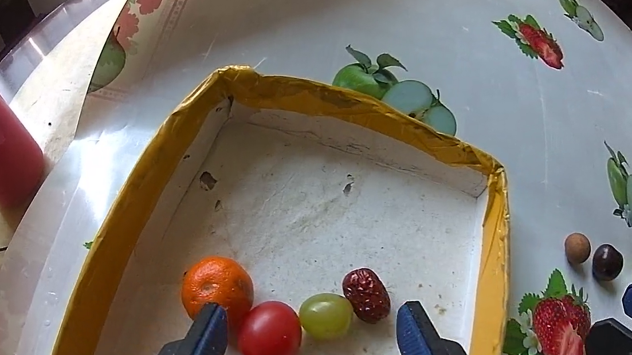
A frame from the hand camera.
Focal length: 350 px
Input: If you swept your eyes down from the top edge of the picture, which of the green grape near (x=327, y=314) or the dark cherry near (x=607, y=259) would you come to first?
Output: the dark cherry
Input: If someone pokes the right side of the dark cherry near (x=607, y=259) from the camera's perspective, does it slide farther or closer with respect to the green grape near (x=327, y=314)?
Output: closer
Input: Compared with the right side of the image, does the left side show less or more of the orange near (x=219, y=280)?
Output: more
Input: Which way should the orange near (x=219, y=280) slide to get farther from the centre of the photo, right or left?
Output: left
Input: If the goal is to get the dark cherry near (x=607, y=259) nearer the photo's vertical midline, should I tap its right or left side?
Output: right
